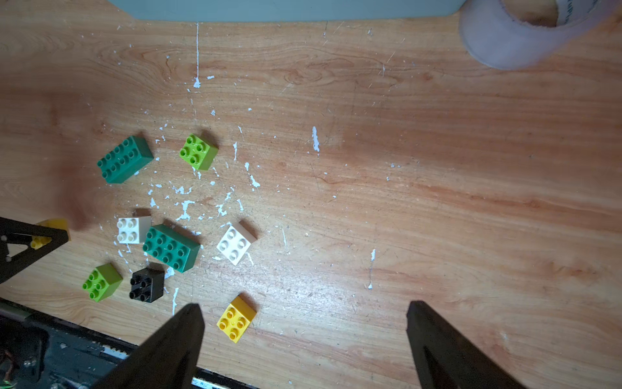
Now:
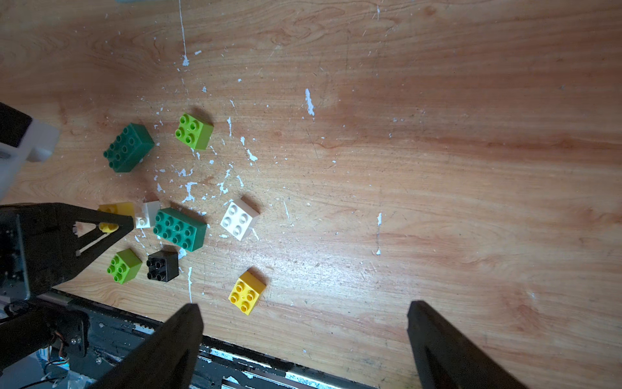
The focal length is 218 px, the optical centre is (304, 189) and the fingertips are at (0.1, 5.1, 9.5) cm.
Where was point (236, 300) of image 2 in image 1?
[225, 327]
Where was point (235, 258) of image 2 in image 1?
[226, 281]
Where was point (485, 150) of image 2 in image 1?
[468, 202]
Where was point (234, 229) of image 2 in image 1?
[231, 254]
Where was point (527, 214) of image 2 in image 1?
[502, 262]
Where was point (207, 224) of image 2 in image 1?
[201, 245]
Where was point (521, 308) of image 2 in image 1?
[495, 348]
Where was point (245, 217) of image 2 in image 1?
[244, 243]
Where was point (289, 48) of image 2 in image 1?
[300, 87]
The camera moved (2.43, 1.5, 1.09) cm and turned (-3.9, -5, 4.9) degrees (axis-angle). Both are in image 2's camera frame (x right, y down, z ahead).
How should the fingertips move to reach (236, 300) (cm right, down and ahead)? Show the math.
Match in image 1: (225, 327)
Lens distortion: small
Without the rotation = (225, 327) rotated by (3.9, 5, -4.9) degrees = (259, 309)
Shift in x = 259 − 236 = 23 px
Pixels from centre = 259 − 304 = -45 px
Depth = (focal length × move right − pixels from centre × move ahead) / shift = (218 × 2.43 − (-45) × 1.09) / 23 = (529.74 − (-49.05)) / 23 = 578.79 / 23 = 25.2 cm
Right of the camera ≈ -7.9 cm
Down from the camera ≈ 12.0 cm
From the fingertips = (right, down, depth) − fingertips = (-7.9, 12.0, 25.2) − (0.1, 5.1, 9.5) = (-8.0, 6.9, 15.7) cm
Between the fingers? no
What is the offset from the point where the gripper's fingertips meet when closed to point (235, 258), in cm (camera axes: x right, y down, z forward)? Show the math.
Match in image 1: (226, 281)
Lens distortion: small
Without the rotation = (226, 281) rotated by (3.9, 5, -4.9) degrees = (256, 267)
Shift in x = 256 − 235 = 21 px
Pixels from centre = 256 − 304 = -48 px
Depth = (focal length × move right − pixels from centre × move ahead) / shift = (218 × 2.43 − (-48) × 1.09) / 21 = (529.74 − (-52.32)) / 21 = 582.06 / 21 = 27.7 cm
Right of the camera ≈ -8.8 cm
Down from the camera ≈ 8.1 cm
From the fingertips = (right, down, depth) − fingertips = (-8.8, 8.1, 27.7) − (0.1, 5.1, 9.5) = (-8.9, 3.0, 18.2) cm
Between the fingers? no
